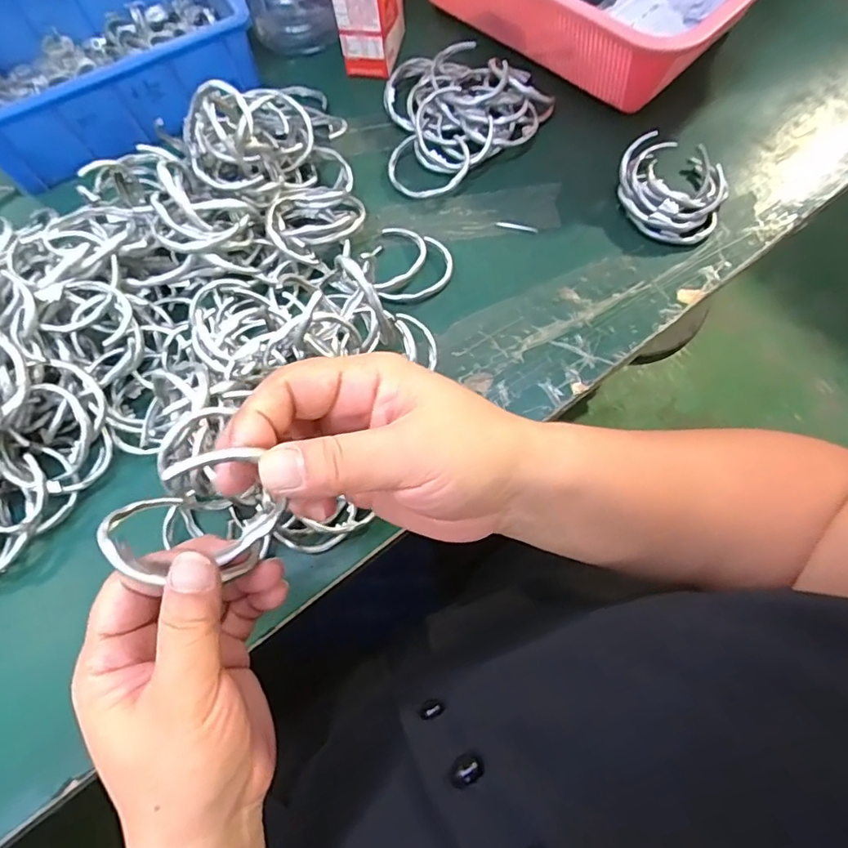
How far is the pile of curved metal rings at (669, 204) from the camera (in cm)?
39.9
